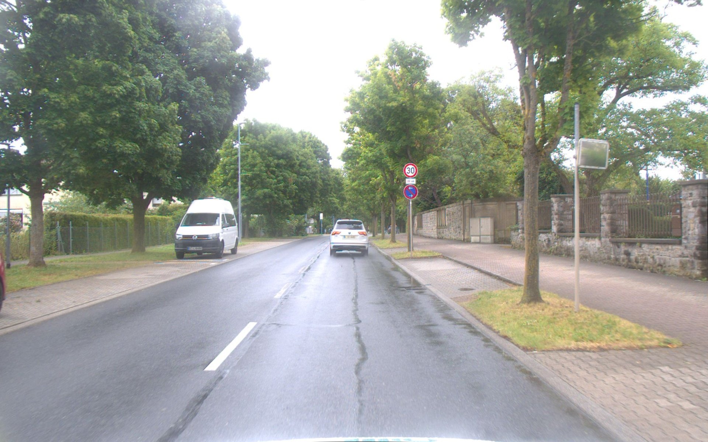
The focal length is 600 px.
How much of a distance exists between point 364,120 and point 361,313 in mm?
18223

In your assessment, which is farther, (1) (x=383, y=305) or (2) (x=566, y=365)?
(1) (x=383, y=305)

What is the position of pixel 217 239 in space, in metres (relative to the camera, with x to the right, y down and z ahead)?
(-5.84, 0.87, 24.46)

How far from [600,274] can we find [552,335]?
719cm

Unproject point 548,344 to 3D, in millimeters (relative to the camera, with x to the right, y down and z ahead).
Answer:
(2251, 1454, 7109)

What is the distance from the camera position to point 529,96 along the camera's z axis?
958 centimetres

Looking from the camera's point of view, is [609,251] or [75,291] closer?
[75,291]

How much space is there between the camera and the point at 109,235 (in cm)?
3406

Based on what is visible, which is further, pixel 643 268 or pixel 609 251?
pixel 609 251

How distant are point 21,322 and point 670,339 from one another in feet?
28.6

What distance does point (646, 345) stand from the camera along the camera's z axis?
6.90 m

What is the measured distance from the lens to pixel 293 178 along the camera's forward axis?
5496 centimetres

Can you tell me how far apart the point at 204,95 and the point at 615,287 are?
18.8m

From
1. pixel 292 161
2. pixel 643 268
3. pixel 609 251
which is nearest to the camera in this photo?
pixel 643 268

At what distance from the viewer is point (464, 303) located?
11.0 metres

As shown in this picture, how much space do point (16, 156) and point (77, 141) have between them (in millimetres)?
1787

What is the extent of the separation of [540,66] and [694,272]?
597 cm

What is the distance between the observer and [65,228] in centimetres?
2904

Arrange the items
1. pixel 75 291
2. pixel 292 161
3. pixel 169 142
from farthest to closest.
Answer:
pixel 292 161
pixel 169 142
pixel 75 291

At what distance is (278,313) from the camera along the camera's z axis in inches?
395

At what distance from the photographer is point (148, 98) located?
61.2 ft

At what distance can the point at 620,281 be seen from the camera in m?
12.5

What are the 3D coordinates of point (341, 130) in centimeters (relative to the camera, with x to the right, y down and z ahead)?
(-117, -522, 3774)
